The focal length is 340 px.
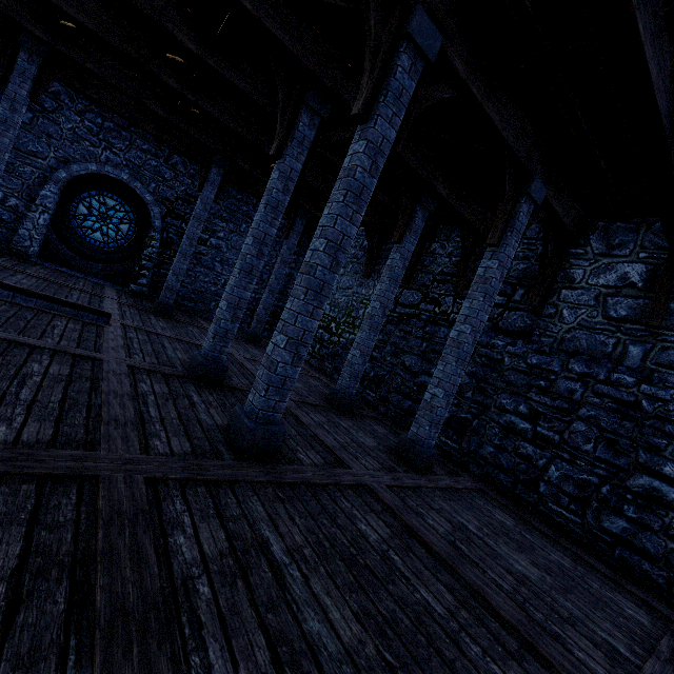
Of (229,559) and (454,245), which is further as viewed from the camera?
(454,245)

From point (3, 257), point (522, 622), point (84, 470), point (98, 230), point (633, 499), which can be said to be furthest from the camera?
point (98, 230)

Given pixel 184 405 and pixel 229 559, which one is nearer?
pixel 229 559

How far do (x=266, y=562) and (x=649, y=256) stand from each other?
8.03m

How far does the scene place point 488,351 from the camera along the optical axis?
7.75 m

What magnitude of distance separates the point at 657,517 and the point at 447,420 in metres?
3.66

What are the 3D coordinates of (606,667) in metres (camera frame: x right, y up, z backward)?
(2.26, -2.78, -2.83)

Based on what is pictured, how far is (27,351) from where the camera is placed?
14.2 feet

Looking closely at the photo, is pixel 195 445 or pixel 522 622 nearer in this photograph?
pixel 522 622

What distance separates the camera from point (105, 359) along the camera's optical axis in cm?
504

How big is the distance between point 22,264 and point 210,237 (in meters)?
5.92

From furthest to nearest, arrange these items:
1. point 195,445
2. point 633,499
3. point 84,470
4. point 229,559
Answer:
point 633,499, point 195,445, point 84,470, point 229,559

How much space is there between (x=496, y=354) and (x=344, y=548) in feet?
19.6

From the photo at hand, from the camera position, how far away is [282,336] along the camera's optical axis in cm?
398

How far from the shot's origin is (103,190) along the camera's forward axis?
1241 cm

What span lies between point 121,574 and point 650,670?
440cm

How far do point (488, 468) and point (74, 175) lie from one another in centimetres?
1462

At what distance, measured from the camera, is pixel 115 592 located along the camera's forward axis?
5.90 ft

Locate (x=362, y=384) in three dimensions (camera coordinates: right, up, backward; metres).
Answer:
(0.81, -1.50, -10.57)

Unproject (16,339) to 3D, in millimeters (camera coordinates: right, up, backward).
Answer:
(-4249, -35, -4465)

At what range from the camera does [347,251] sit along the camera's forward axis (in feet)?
13.4

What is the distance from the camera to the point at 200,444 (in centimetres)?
375

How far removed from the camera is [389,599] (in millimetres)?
2590
